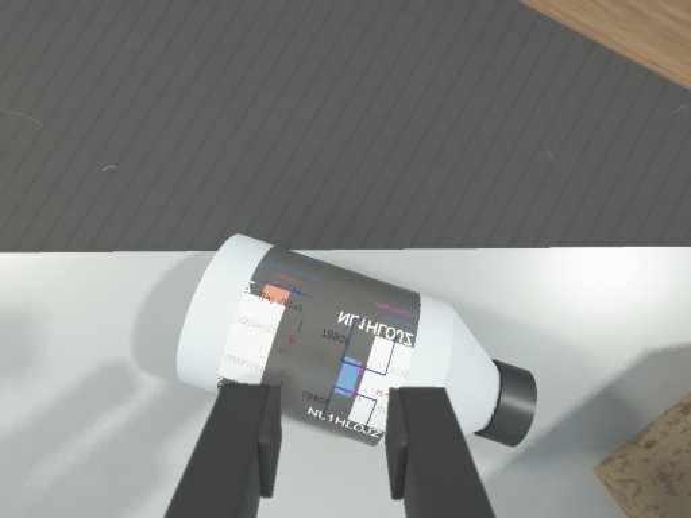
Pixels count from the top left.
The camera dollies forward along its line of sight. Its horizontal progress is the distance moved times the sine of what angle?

about 5 deg

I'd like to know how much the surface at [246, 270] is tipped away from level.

about 36 deg

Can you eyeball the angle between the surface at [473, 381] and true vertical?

about 52 deg

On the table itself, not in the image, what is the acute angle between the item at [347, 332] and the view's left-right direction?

about 18 deg

